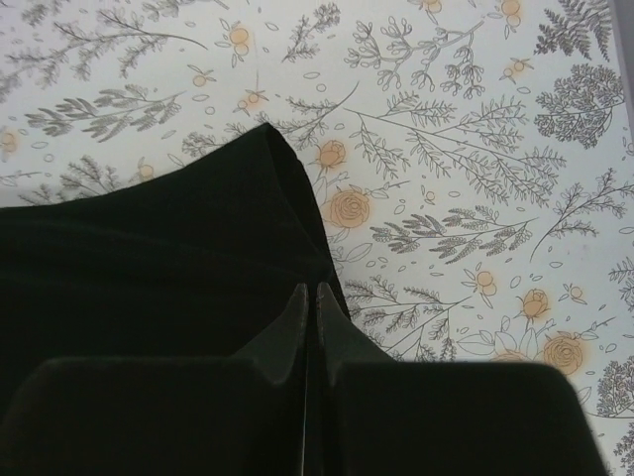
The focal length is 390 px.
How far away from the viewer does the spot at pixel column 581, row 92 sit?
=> 271 millimetres
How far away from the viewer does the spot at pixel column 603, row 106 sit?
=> 271 millimetres
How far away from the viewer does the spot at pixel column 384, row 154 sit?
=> 268 millimetres
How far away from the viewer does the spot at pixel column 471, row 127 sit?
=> 269 millimetres
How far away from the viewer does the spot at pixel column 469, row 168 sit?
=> 268 millimetres
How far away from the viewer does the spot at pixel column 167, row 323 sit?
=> 246 millimetres
